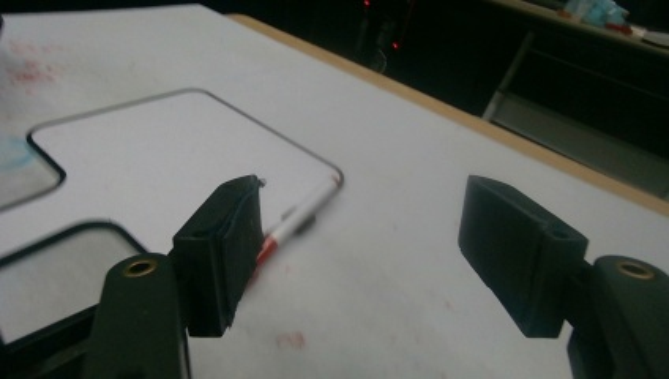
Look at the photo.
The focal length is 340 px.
Input: how far apart the board at pixel (158, 149) and the marker at pixel (305, 213)
A rough figure will do.
Output: 13 centimetres.
Input: closer one? pixel (456, 338) / the board at pixel (158, 149)
Output: Pixel (456, 338).
Input: Can you tell me which is farther away, pixel (507, 48) or the marker at pixel (305, 213)?
Output: Pixel (507, 48).
Input: Depth estimate for pixel (657, 116), please. A rough figure will do.
Output: 126 centimetres.
Input: Tell me the distance between the camera and pixel (209, 40). A rough figure will do.
Output: 49 centimetres.
Input: Pixel (330, 292) vs pixel (527, 266): how much deeper into the scene is the first? A rough figure will do.
Output: 13 centimetres.
Input: Please tell me the depth of pixel (605, 63) as seen from the camera. A rough figure will do.
Output: 129 centimetres.
